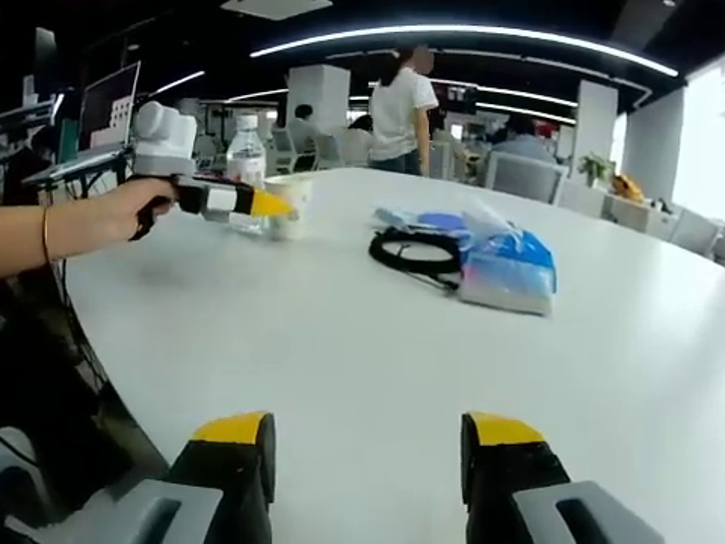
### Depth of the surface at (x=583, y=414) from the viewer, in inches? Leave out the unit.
6.8

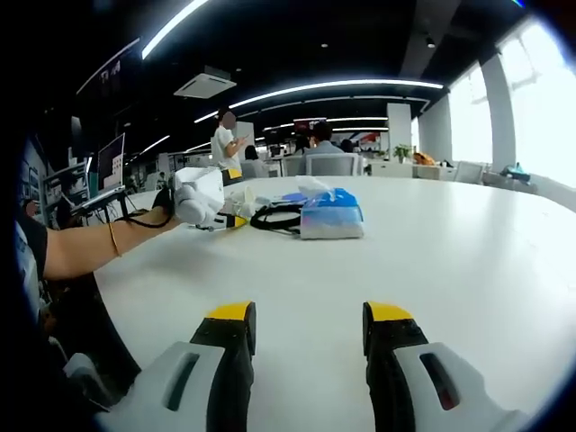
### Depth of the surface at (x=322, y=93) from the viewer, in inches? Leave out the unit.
172.9

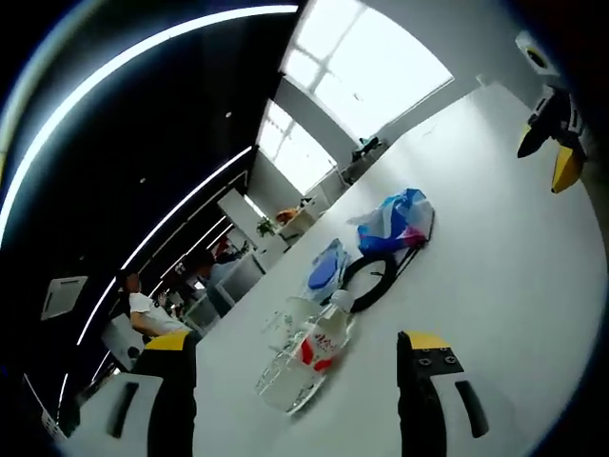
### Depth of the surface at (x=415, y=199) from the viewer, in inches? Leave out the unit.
12.0

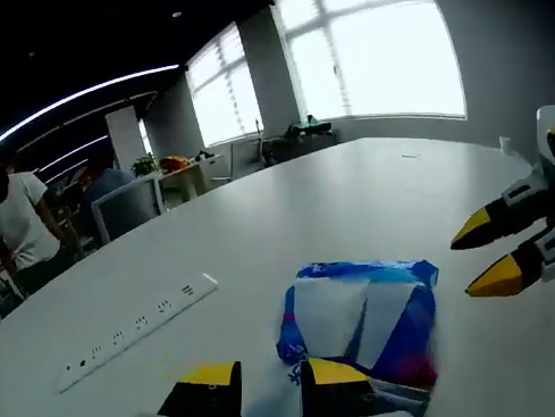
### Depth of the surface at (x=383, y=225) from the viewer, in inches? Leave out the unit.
15.0

